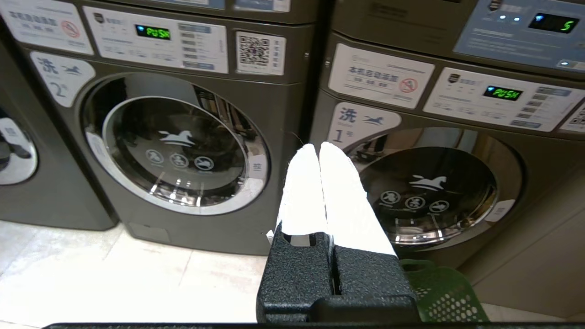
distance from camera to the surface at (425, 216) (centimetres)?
It's 91.0 cm away.

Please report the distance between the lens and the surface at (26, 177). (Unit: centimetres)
Maybe 100.4 cm.

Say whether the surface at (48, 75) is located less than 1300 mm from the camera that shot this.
Yes.

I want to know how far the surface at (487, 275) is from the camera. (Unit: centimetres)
112.7 cm, roughly.

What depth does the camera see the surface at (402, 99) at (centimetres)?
It's 62.4 cm away.

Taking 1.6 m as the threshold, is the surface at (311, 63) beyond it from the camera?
No.

